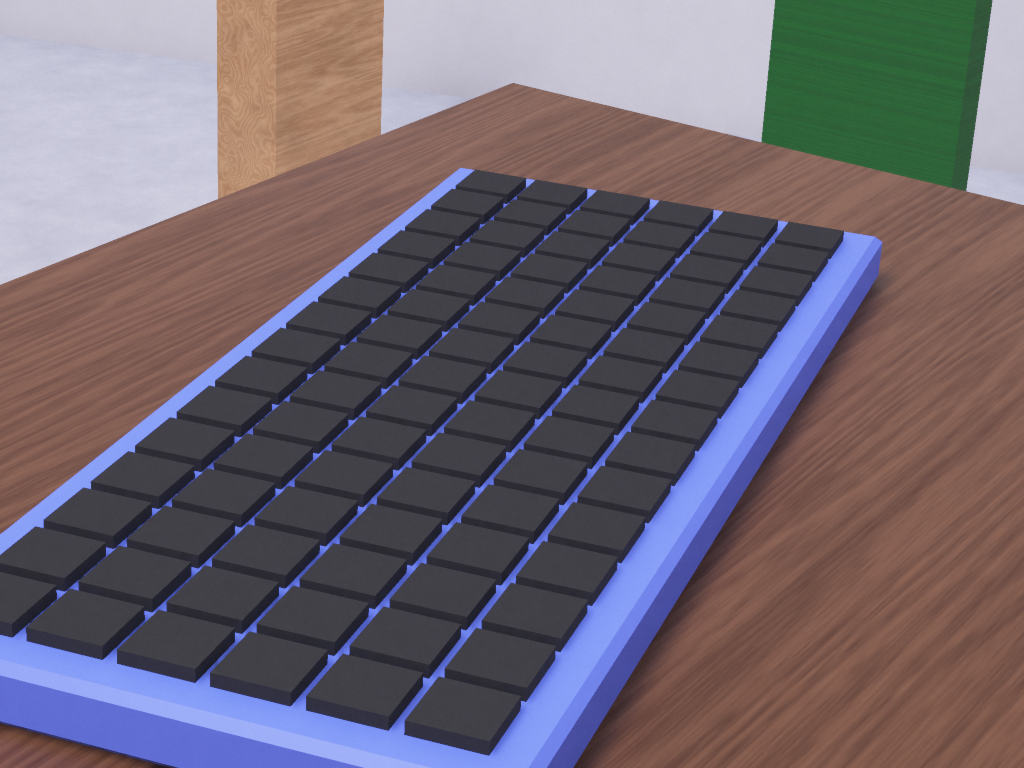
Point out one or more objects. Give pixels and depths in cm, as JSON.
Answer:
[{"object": "keyboard", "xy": [427, 489], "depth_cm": 47.8}]

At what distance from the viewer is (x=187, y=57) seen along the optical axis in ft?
13.160

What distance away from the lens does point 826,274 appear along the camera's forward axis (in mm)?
612

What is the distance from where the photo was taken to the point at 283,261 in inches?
25.19

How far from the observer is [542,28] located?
3.798m

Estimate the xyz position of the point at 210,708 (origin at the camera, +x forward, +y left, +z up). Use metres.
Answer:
(0.403, 0.054, -0.058)

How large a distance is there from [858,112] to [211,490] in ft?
4.699

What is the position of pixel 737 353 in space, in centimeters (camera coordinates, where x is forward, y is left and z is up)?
(55.2, -5.5, 0.7)

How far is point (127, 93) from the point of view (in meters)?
3.816

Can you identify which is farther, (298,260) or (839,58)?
(839,58)

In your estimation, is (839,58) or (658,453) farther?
(839,58)

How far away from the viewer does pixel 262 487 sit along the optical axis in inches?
18.72

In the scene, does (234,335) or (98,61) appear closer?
(234,335)

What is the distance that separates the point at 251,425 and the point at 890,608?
0.481 feet

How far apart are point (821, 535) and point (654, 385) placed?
0.059 meters

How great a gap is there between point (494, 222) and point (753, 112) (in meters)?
3.171

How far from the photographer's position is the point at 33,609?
16.82 inches

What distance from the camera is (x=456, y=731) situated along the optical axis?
0.395 meters
